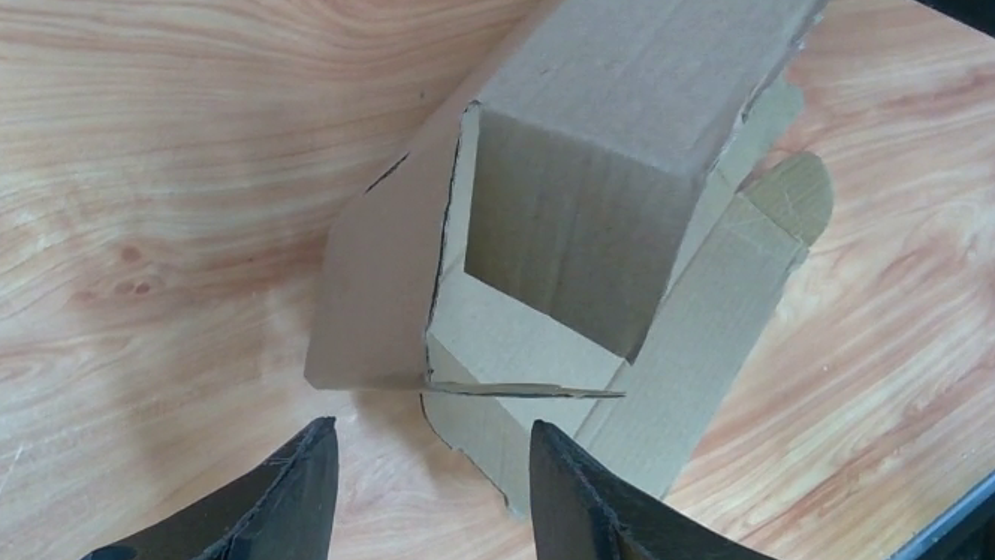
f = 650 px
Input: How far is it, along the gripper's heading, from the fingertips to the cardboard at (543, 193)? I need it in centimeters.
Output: ~2.6 centimeters
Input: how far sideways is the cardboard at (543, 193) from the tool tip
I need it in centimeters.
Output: Right by 2.2 centimeters
